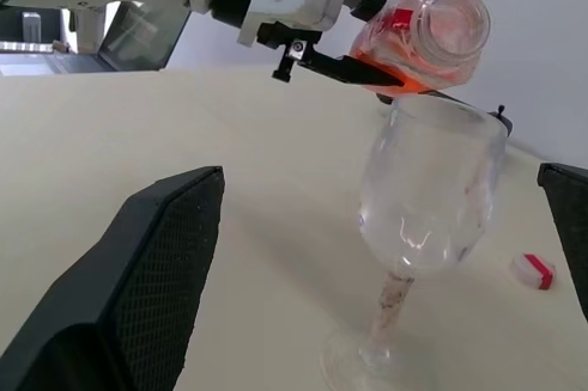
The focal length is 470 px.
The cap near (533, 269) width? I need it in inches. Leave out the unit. 1.5
